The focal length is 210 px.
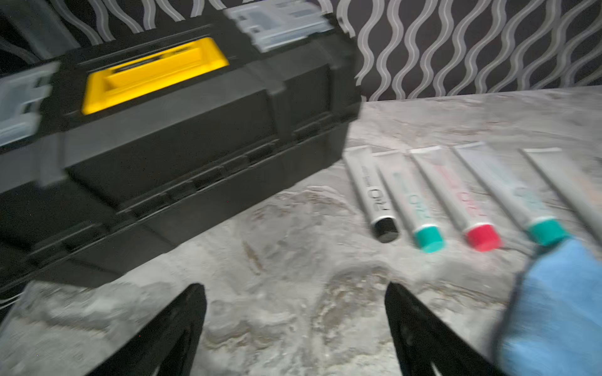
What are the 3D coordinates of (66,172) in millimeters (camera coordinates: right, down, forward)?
(-176, -6, 159)

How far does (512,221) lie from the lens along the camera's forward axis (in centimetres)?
27.6

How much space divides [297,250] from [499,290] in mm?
234

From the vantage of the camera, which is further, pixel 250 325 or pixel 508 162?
pixel 508 162

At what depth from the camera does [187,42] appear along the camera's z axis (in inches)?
9.52

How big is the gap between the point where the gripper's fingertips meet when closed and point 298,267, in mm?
184

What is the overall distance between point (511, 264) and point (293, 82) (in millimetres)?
316

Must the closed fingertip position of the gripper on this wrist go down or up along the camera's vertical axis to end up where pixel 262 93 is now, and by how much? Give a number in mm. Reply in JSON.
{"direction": "up", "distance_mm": 124}

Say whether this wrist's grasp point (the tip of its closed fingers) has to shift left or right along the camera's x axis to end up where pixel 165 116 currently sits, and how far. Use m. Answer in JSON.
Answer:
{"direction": "left", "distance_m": 0.110}

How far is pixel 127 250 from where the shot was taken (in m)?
0.245

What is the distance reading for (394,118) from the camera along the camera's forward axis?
412 mm

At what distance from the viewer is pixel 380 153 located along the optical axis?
0.364 m

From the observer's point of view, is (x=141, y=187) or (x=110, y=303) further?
(x=110, y=303)

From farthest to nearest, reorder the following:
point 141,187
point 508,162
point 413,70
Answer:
point 413,70 > point 508,162 > point 141,187

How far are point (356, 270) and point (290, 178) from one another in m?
0.145

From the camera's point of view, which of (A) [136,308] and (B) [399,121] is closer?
(A) [136,308]

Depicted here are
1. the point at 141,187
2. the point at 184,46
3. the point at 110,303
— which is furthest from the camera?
the point at 110,303

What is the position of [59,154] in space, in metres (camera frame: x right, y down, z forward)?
(-0.182, -0.019, 0.160)

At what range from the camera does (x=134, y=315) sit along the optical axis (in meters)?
0.259

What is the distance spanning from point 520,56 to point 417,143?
22.7cm

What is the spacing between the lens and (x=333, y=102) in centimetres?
22.8

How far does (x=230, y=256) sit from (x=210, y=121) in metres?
0.179

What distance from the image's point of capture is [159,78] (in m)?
0.195

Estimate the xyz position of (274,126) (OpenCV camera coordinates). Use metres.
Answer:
(-0.024, -0.052, 0.215)

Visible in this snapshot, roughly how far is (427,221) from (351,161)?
0.433ft

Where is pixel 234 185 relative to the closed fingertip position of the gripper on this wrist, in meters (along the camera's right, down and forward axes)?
(-0.075, -0.046, 0.149)

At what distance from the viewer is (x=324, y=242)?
286mm
